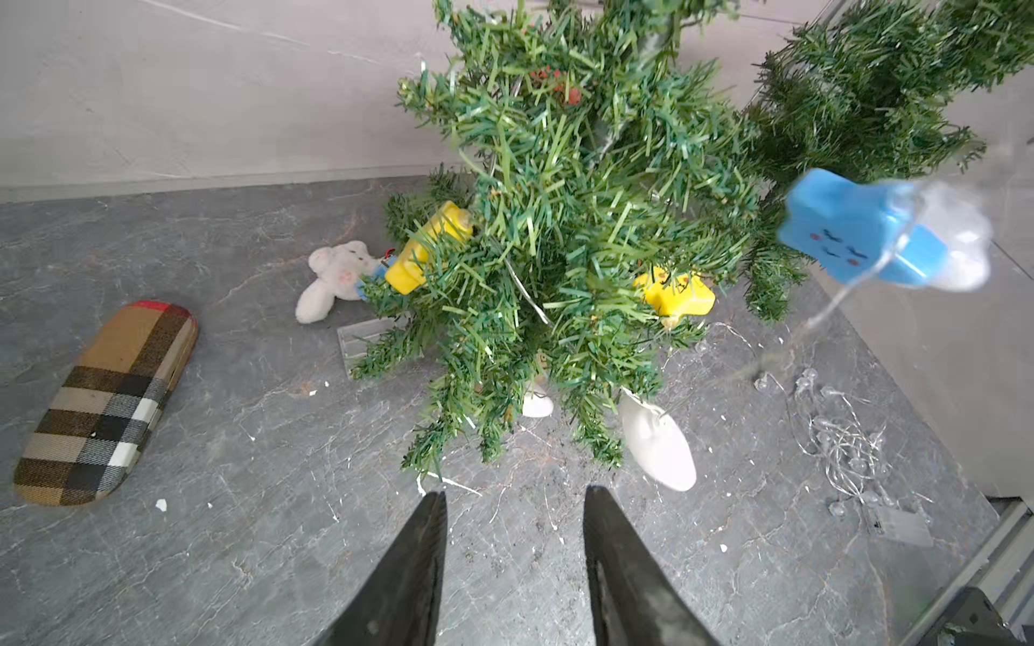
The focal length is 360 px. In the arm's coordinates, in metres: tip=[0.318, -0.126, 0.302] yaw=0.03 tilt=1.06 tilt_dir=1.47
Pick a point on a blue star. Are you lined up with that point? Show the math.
Blue star: at (857, 236)
Spot straight below the gripper: (441, 545)
Offset right in the image ~ 0.137 m
Offset up in the image ~ 0.095 m
Image right, in the arm's axes = (cos(yaw), sin(yaw)) = (cos(0.03), sin(0.03)) = (1.000, 0.030)
Image up, in the arm's axes = (-sin(yaw), cos(yaw)) = (-0.030, 1.000)
Move = offset right * image right + offset up * image up = 0.137 * (1.000, 0.030) + 0.095 * (-0.030, 1.000) = (0.134, 0.099) m
Goal = tip + move = (0.318, -0.126) + (0.134, 0.099) = (0.452, -0.027) m
Length of the move = sqrt(0.134**2 + 0.099**2) = 0.167 m
Lined up (within 0.02 m)? 0.167 >= 0.02, so no
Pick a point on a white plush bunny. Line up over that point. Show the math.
White plush bunny: at (336, 274)
Spot straight below the gripper: (441, 545)
Offset right in the image ~ -0.139 m
Offset up in the image ~ 0.228 m
Image right, in the arm's axes = (cos(yaw), sin(yaw)) = (cos(0.03), sin(0.03)) = (1.000, 0.030)
Image up, in the arm's axes = (-sin(yaw), cos(yaw)) = (-0.030, 1.000)
Move = offset right * image right + offset up * image up = -0.139 * (1.000, 0.030) + 0.228 * (-0.030, 1.000) = (-0.146, 0.224) m
Goal = tip + move = (0.318, -0.126) + (-0.146, 0.224) = (0.172, 0.098) m
Length of the move = sqrt((-0.146)**2 + 0.224**2) = 0.267 m
Already lined up (within 0.02 m)? 0.267 >= 0.02, so no
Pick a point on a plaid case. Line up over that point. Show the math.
Plaid case: at (106, 402)
Spot straight below the gripper: (441, 545)
Offset right in the image ~ -0.278 m
Offset up in the image ~ 0.087 m
Image right, in the arm's axes = (cos(yaw), sin(yaw)) = (cos(0.03), sin(0.03)) = (1.000, 0.030)
Image up, in the arm's axes = (-sin(yaw), cos(yaw)) = (-0.030, 1.000)
Move = offset right * image right + offset up * image up = -0.278 * (1.000, 0.030) + 0.087 * (-0.030, 1.000) = (-0.281, 0.079) m
Goal = tip + move = (0.318, -0.126) + (-0.281, 0.079) = (0.037, -0.047) m
Length of the move = sqrt((-0.281)**2 + 0.079**2) = 0.292 m
Already lined up (within 0.02 m)? 0.292 >= 0.02, so no
